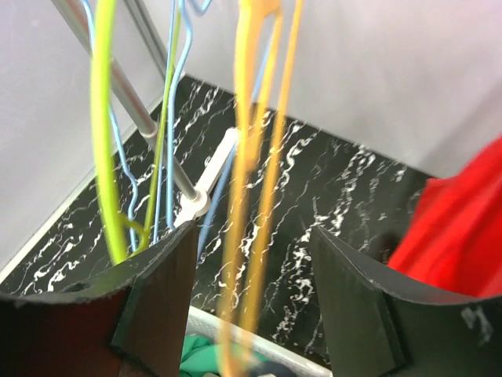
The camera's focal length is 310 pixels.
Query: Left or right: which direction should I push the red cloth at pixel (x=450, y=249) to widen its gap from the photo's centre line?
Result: Right
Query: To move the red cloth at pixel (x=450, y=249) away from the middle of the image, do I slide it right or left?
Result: Right
